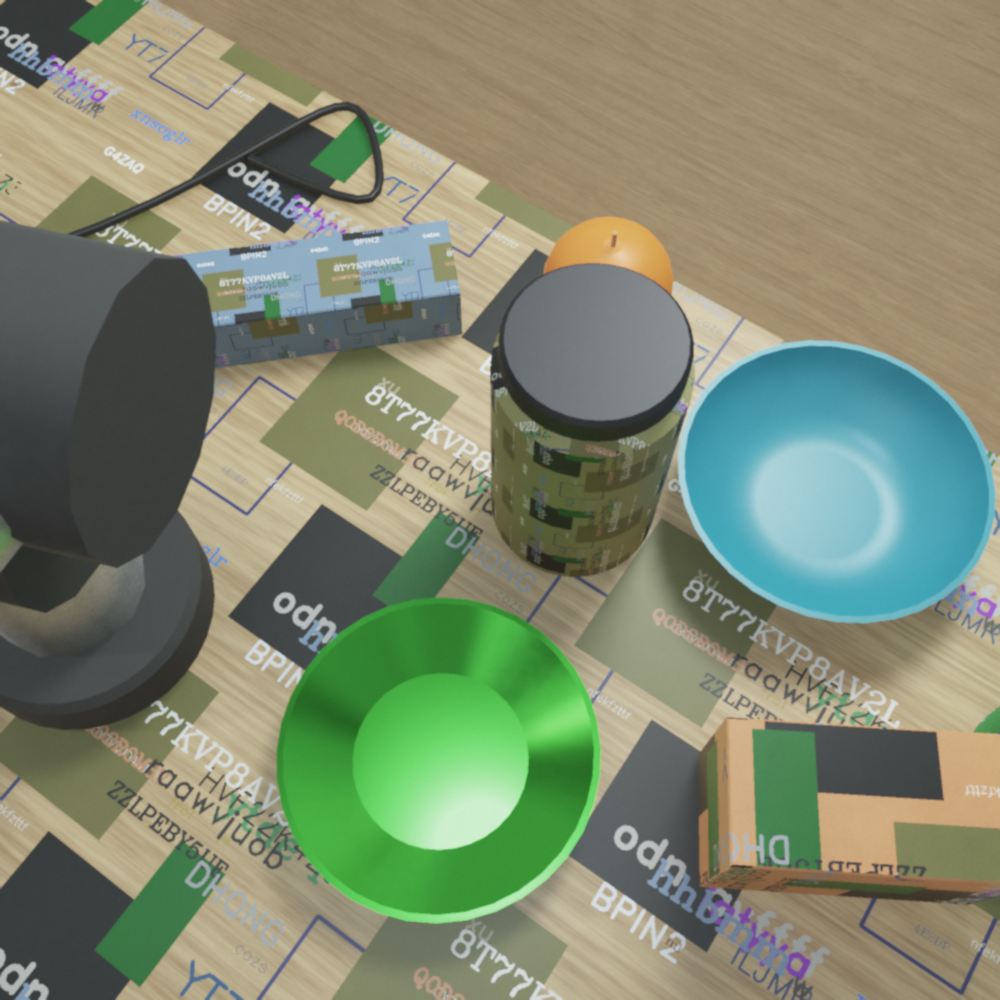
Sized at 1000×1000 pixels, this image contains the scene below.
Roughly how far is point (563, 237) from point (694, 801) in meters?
0.289

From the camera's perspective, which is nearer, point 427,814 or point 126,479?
point 126,479

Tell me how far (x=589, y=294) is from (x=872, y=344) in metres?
1.063

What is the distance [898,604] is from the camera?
51.9cm

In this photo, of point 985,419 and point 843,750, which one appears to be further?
point 985,419

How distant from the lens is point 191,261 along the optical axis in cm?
58.6

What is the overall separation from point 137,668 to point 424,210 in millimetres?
313

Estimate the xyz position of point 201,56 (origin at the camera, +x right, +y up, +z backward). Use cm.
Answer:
(-18.9, 28.0, -70.3)

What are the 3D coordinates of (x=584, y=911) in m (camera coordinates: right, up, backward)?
(0.037, -0.180, -0.486)

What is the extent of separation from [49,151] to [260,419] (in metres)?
0.234

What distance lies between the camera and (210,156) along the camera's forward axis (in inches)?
26.28

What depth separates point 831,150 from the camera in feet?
5.050

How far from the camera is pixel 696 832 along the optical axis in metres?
0.500

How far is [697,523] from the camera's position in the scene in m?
0.525

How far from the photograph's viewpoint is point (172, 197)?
651 millimetres

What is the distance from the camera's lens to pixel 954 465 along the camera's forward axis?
0.554m

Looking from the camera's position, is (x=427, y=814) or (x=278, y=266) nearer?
(x=427, y=814)
